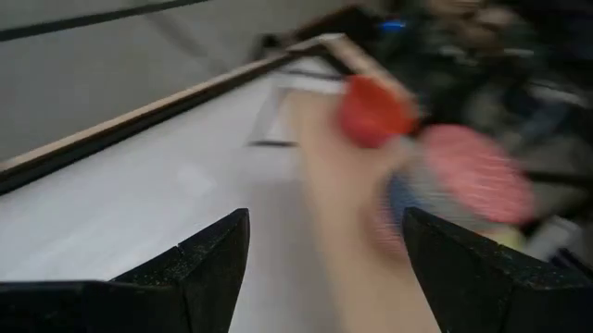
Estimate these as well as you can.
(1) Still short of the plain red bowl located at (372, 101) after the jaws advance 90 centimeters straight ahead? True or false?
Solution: False.
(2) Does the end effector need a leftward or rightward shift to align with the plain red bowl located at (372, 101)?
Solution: Right.
